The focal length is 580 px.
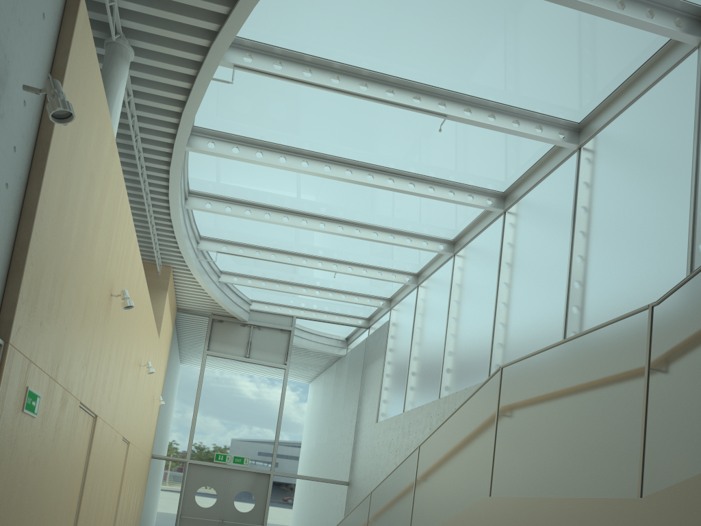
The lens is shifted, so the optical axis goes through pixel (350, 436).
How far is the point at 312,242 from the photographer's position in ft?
34.4

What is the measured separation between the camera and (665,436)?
2.78 m

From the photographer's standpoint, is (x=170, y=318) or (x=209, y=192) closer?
(x=209, y=192)

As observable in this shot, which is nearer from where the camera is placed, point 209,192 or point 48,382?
point 48,382

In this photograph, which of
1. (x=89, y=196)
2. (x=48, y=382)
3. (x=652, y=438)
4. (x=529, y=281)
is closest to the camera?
(x=652, y=438)

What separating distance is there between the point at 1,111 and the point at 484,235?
24.7 feet

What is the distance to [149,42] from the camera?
5.20 metres

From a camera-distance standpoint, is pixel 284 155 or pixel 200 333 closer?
pixel 284 155

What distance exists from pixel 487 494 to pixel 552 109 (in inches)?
187

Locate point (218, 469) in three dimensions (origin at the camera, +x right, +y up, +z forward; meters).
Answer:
(-3.11, -0.76, 13.73)

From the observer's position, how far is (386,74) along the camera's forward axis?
20.0ft

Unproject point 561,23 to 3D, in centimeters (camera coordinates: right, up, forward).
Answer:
(192, 377, 530)

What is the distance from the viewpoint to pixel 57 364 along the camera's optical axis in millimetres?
4019

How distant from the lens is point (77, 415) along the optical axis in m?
4.88

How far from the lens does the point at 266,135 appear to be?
7.31 meters

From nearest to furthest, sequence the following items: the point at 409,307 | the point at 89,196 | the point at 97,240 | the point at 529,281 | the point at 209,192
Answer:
the point at 89,196, the point at 97,240, the point at 529,281, the point at 209,192, the point at 409,307

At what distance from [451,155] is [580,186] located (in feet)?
5.75

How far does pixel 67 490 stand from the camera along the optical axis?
5114mm

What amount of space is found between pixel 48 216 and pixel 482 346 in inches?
248

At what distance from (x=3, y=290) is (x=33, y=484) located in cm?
143

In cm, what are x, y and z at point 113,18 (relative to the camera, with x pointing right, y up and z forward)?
(-196, 347, 481)

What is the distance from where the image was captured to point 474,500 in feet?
15.0

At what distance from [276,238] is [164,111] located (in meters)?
4.26
